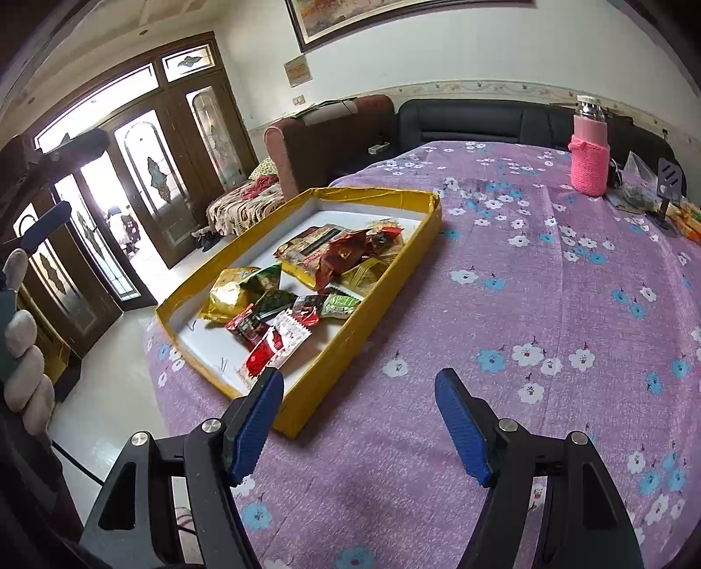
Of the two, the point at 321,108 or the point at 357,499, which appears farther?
the point at 321,108

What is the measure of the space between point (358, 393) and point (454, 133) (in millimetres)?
1610

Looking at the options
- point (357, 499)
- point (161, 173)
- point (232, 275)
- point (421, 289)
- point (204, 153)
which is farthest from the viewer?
point (204, 153)

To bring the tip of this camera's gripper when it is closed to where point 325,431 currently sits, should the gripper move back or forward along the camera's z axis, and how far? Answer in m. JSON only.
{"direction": "forward", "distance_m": 0.041}

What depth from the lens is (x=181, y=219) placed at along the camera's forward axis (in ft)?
8.24

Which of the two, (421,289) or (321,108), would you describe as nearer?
(421,289)

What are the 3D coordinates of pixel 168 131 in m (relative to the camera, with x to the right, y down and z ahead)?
(-2.056, -1.845, 1.946)

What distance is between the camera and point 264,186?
6.883 ft

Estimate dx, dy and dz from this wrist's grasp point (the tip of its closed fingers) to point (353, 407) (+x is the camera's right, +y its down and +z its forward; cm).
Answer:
(-0.4, 3.9, 5.1)

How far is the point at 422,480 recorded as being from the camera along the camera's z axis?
13.2 cm

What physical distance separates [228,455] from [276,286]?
0.705ft

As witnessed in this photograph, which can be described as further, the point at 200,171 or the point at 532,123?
the point at 200,171

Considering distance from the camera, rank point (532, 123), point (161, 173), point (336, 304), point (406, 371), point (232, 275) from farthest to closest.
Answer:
point (161, 173)
point (532, 123)
point (232, 275)
point (336, 304)
point (406, 371)

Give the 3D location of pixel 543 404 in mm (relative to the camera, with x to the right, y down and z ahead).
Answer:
(129, 72, 145)

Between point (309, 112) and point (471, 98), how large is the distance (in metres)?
1.02

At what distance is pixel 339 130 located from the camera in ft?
4.42

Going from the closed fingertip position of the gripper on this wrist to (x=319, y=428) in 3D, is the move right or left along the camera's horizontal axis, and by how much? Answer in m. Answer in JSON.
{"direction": "left", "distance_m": 0.028}

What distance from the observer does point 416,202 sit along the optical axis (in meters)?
0.34

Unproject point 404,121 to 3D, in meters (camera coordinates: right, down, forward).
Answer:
(0.296, -1.148, 1.423)

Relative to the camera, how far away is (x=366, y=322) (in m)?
0.21

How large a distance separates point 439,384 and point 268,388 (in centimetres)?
7.2

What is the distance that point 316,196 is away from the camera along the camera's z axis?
1.375ft

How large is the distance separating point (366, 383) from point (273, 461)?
0.292ft

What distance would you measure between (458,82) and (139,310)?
333.8 cm

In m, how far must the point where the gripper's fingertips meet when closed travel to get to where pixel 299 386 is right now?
0.05

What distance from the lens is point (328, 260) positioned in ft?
0.81

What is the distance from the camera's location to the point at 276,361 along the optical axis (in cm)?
20.6
